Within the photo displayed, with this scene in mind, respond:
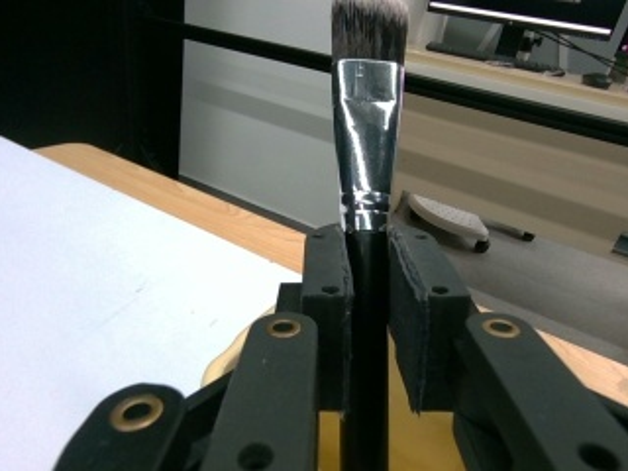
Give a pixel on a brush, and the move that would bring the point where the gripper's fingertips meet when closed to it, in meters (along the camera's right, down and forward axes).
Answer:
(367, 148), offset (-0.002, -0.025, -0.024)

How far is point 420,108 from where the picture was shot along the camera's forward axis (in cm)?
126.6

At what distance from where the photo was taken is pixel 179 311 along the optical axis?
0.29 meters

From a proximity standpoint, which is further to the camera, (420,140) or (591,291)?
(591,291)

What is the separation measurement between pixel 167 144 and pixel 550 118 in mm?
1346

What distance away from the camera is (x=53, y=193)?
421 millimetres

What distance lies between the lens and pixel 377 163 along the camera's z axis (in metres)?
0.09

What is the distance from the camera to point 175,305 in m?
0.30

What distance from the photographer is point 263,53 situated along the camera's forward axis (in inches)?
43.97

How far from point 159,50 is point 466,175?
1.10m

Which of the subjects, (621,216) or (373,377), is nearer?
(373,377)

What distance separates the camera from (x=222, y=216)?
0.47 meters

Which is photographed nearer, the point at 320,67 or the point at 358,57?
the point at 358,57

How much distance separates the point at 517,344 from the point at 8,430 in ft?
0.77

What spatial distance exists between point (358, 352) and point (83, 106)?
60.02 inches

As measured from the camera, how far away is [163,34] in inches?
52.47

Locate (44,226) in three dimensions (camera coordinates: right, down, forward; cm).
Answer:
(-22.7, -0.7, 36.5)

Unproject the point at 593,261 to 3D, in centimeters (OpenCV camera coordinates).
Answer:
(123.1, 11.7, 182.2)
